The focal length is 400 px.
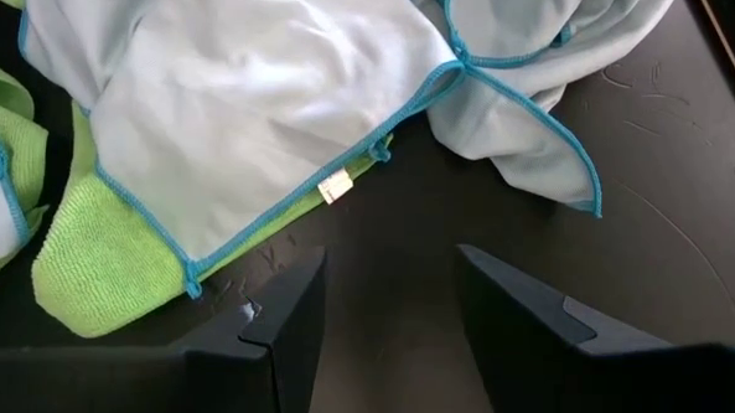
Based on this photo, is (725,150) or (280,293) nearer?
(280,293)

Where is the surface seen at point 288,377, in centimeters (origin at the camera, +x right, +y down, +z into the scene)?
(-1.3, 2.8, 6.6)

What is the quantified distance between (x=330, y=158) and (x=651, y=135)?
0.224 metres

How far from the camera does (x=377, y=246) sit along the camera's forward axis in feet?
0.878

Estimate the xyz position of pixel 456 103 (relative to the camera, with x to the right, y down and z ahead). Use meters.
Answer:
(0.058, -0.067, 0.262)

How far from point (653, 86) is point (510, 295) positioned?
29.3cm

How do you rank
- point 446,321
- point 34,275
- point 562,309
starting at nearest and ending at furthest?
1. point 562,309
2. point 34,275
3. point 446,321

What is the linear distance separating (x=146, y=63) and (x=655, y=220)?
1.115 feet

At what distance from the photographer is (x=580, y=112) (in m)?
0.283

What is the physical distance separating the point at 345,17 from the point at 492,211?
0.530 feet

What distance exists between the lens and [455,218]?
0.271 metres

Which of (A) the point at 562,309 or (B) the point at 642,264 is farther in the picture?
(B) the point at 642,264

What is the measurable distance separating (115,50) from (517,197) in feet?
0.906

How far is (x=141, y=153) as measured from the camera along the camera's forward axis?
0.781 feet

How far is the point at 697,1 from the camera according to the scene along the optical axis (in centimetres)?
29.7

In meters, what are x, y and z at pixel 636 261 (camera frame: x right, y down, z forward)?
(0.176, 0.036, 0.265)

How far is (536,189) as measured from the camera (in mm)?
260

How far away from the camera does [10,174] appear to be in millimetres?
243

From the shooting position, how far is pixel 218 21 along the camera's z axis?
0.238 m

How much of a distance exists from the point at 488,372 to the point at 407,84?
204 mm

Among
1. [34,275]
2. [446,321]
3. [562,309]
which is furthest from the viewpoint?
[446,321]

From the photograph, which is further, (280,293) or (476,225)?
(476,225)

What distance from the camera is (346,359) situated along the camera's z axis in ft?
0.837
